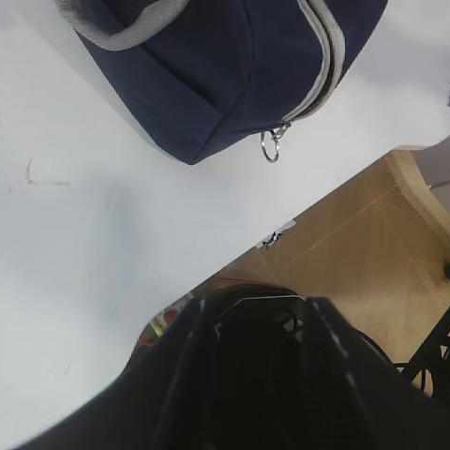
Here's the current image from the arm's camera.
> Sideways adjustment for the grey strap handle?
2.2 inches to the left
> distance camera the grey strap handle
Approximately 9.7 inches
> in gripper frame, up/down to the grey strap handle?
3.0 inches up
